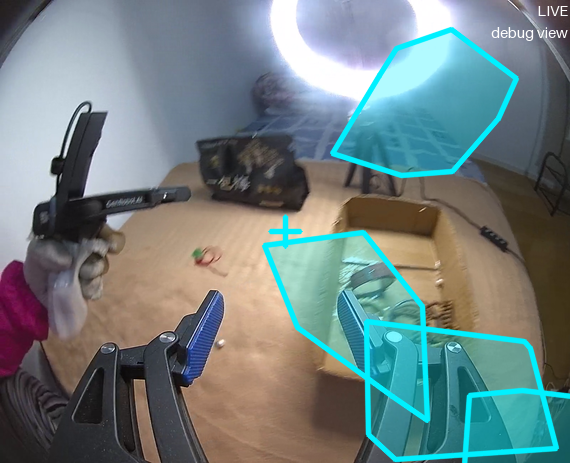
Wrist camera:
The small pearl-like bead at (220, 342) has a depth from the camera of 25.0 cm.
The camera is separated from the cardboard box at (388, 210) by 31.9 cm.
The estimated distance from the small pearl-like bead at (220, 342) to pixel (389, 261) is 26.3 cm.
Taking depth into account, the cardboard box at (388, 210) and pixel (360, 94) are 18.9 cm apart.
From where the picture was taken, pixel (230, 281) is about 32.7 cm away.
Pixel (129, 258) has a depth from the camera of 40.4 cm.
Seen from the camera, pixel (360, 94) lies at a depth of 26.4 cm.
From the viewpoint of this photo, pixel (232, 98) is 86.4 cm away.
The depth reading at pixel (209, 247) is 38.7 cm.
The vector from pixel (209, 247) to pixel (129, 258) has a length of 20.6 cm.
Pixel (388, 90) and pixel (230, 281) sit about 37.3 cm from each other.
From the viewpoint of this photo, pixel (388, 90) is 23.5 cm away.
